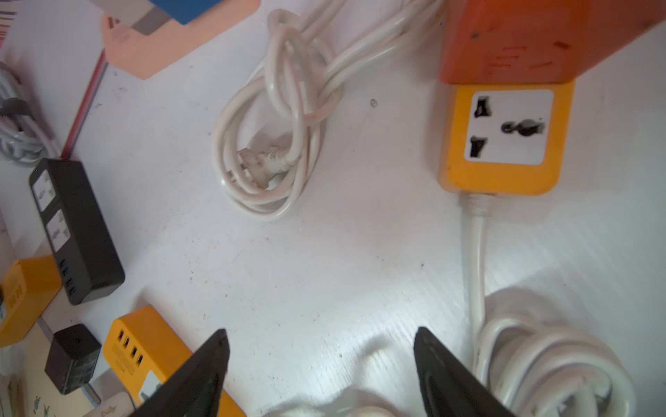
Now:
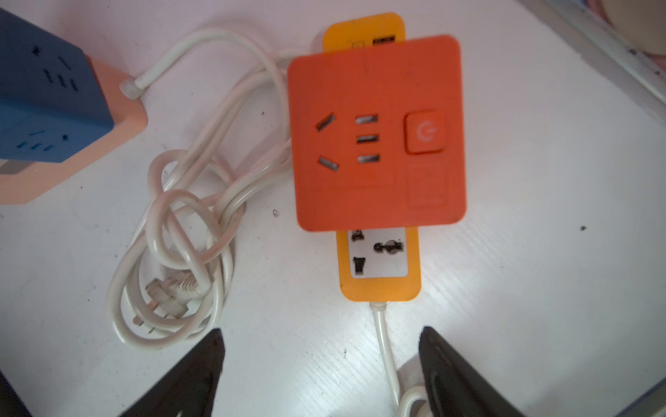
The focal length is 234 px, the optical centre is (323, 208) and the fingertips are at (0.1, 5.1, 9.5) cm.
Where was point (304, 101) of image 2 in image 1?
out of view
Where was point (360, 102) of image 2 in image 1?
out of view
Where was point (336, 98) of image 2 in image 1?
out of view
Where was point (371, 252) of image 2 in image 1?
[497, 133]
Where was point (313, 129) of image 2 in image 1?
out of view
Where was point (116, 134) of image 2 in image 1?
[230, 10]
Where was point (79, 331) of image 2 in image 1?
[168, 199]
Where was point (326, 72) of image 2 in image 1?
out of view
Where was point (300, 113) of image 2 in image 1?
out of view
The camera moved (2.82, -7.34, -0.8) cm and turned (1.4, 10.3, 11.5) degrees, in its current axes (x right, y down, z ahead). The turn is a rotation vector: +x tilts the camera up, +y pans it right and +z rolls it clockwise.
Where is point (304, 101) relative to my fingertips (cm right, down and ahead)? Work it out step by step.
Match in image 1: out of view, so can't triangulate
Depth by eye ≈ 8.7 cm
Right of the camera ≈ -0.7 cm
Down from the camera ≈ -3.7 cm
From the fingertips = (right, down, depth) - fingertips = (-0.7, -3.7, 8.7) - (0.1, 5.1, 9.5) = (-0.8, -8.8, -0.8) cm
Would closing now pinch that exact spot? no
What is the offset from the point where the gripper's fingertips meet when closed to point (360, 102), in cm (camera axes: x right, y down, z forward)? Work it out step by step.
Match in image 1: out of view, so can't triangulate
Depth by eye ≈ 8.4 cm
Right of the camera ≈ 1.4 cm
Down from the camera ≈ -3.6 cm
From the fingertips = (right, down, depth) - fingertips = (1.4, -3.6, 8.4) - (0.1, 5.1, 9.5) = (1.3, -8.7, -1.1) cm
Would closing now pinch that exact spot? no
